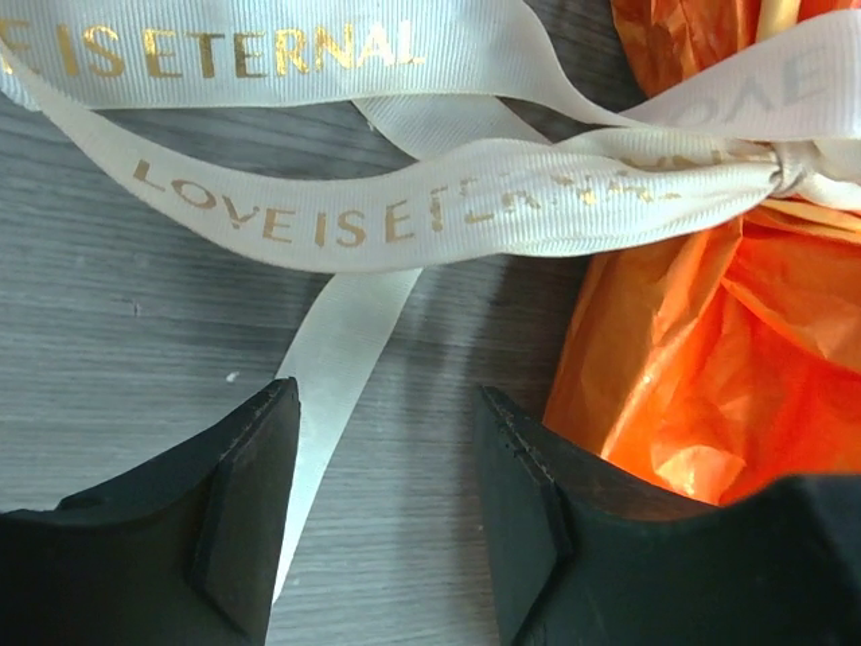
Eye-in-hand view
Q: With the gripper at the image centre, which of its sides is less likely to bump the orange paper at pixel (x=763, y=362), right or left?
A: left
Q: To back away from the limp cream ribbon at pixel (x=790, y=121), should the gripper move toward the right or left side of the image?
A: left
